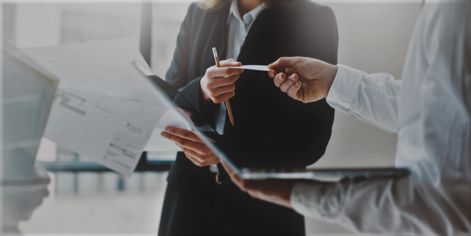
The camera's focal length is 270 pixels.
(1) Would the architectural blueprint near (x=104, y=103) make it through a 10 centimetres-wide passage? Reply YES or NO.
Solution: NO.
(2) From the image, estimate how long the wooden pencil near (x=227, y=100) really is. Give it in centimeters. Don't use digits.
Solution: Seventeen centimetres.
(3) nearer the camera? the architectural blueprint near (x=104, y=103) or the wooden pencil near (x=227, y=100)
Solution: The architectural blueprint.
